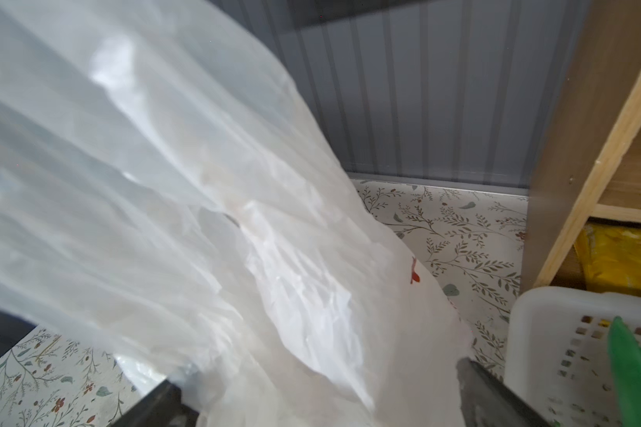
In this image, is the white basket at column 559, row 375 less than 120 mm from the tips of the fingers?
no
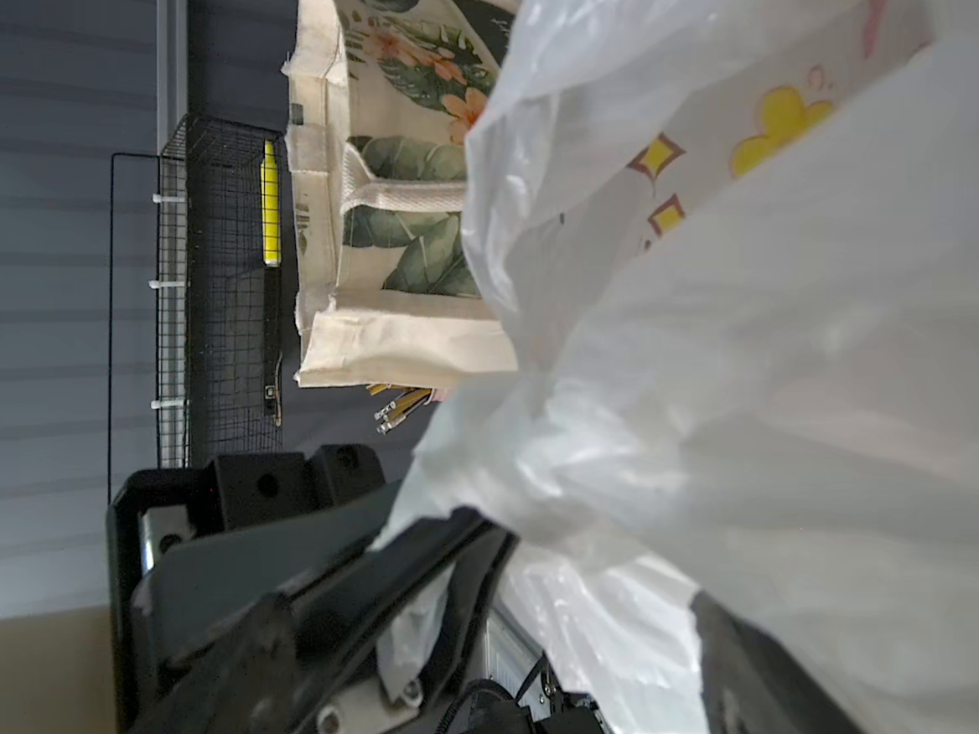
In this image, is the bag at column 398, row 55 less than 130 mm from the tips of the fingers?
no
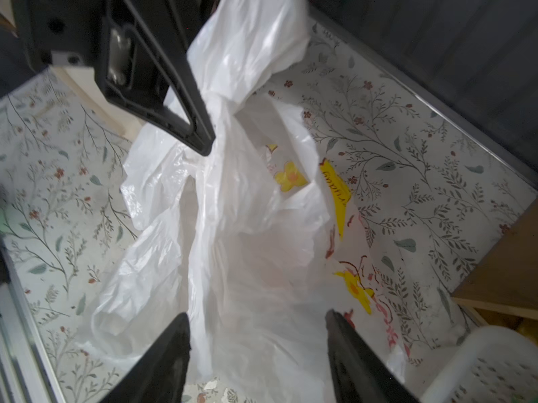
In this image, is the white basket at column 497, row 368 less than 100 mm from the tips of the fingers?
no
